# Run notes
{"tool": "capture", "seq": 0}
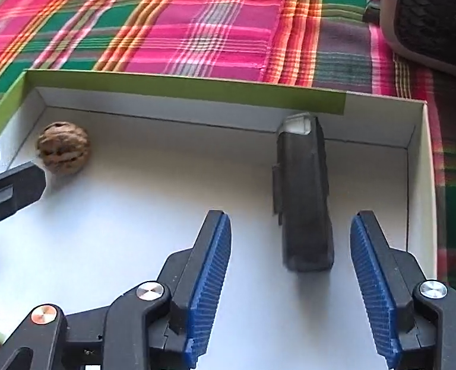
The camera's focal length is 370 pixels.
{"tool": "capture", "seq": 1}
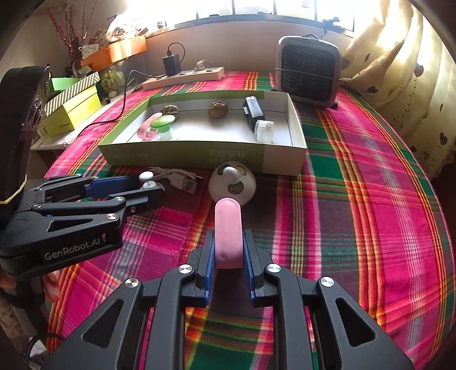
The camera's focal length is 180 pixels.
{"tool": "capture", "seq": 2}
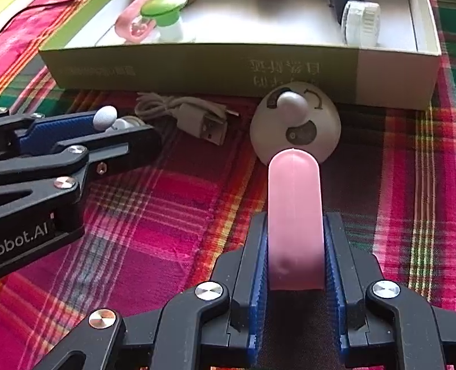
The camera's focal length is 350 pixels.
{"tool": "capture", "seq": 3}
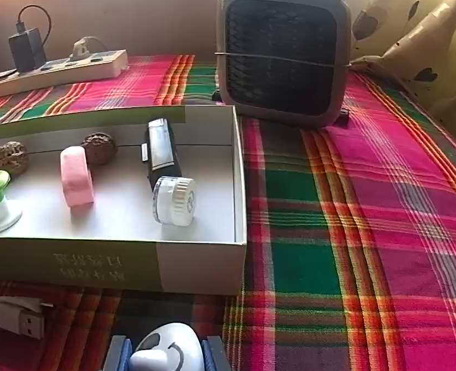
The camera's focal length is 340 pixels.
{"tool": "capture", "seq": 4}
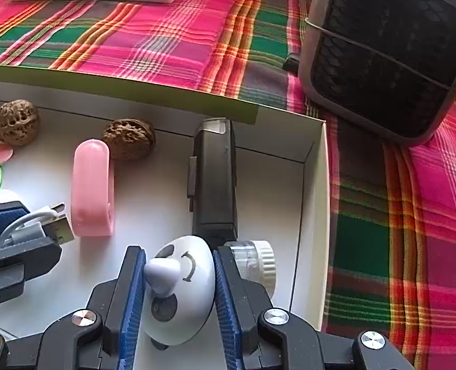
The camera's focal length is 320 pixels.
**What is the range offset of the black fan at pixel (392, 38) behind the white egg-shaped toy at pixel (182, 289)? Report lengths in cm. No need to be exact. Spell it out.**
Six centimetres

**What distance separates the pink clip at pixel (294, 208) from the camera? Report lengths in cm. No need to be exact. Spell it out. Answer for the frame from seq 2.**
Eleven centimetres

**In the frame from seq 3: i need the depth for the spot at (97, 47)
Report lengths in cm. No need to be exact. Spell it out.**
Fifty-one centimetres

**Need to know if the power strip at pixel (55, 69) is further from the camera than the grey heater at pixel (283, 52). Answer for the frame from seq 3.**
Yes

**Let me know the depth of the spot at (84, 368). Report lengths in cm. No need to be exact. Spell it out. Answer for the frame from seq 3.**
Twelve centimetres

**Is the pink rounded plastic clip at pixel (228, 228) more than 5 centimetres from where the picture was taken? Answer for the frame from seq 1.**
Yes

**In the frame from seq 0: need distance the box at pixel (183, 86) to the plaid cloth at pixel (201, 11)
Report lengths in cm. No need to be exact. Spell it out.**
Twelve centimetres

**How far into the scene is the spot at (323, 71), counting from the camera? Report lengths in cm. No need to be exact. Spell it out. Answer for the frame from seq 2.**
Fifteen centimetres

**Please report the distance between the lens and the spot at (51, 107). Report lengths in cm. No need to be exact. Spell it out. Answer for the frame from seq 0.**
Twenty-three centimetres

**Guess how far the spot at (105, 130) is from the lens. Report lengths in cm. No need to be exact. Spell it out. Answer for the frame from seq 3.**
Twenty-six centimetres

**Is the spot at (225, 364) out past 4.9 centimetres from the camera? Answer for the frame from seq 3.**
Yes

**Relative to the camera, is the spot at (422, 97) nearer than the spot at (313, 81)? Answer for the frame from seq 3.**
No

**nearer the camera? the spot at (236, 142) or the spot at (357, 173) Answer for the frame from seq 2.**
The spot at (357, 173)

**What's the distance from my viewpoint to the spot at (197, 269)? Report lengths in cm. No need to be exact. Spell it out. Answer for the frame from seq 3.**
Fourteen centimetres

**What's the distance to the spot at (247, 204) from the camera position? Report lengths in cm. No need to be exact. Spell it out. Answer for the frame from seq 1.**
Fifteen centimetres

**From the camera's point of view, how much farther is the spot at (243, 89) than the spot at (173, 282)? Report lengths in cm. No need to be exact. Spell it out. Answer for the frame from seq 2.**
Four centimetres

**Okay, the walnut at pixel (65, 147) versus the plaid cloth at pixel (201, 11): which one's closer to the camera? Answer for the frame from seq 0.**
The walnut

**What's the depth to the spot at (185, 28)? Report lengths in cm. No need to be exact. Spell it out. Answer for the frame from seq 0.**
Twenty-six centimetres

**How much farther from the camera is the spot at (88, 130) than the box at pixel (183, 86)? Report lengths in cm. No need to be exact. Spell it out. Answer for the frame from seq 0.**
Four centimetres

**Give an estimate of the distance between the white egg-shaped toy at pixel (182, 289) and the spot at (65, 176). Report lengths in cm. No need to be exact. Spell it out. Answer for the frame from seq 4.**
Ten centimetres

